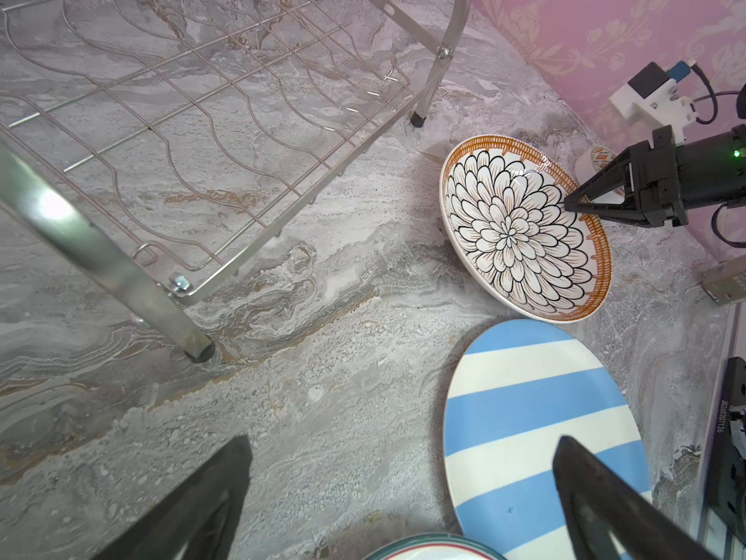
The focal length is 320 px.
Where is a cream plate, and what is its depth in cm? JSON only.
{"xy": [534, 249], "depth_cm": 35.3}
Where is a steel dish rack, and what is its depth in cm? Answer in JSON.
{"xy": [189, 115], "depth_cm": 27.1}
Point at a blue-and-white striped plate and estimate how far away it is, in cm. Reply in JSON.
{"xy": [534, 389], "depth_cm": 28.1}
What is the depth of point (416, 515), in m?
0.214
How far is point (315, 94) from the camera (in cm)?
33.2
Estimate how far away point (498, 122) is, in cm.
43.3
